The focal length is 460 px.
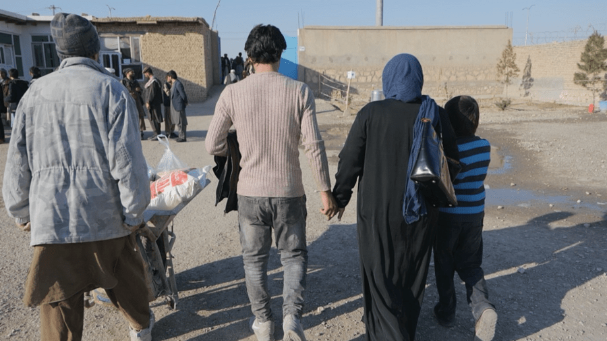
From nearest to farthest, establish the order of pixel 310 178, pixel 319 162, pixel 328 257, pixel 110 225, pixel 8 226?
1. pixel 110 225
2. pixel 319 162
3. pixel 328 257
4. pixel 8 226
5. pixel 310 178

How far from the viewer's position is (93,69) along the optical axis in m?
2.29

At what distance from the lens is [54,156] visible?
7.32 ft

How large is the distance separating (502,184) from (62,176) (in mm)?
6300

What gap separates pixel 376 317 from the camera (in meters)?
2.75

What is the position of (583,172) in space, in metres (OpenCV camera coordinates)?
(4.56, 0.03, 7.48)

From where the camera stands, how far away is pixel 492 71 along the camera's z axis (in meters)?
26.0

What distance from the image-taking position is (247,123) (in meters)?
2.74

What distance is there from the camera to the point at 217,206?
233 inches

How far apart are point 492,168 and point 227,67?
71.9ft

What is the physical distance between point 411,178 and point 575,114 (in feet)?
54.6

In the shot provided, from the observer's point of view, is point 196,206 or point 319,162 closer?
point 319,162

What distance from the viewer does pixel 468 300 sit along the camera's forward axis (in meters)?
3.00

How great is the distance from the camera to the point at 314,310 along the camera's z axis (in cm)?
339

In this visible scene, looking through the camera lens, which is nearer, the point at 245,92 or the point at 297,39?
the point at 245,92

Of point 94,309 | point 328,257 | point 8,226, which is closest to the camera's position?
point 94,309

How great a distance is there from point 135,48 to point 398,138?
19.7 meters

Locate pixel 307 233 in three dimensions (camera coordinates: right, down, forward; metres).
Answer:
(0.04, 0.66, 4.86)

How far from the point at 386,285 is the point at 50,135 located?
6.46ft

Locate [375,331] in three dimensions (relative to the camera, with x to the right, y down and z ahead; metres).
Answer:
(0.43, 0.97, 2.77)

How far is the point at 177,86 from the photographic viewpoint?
1046 cm

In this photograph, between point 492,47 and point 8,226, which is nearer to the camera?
point 8,226

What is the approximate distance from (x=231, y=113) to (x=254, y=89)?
8.3 inches
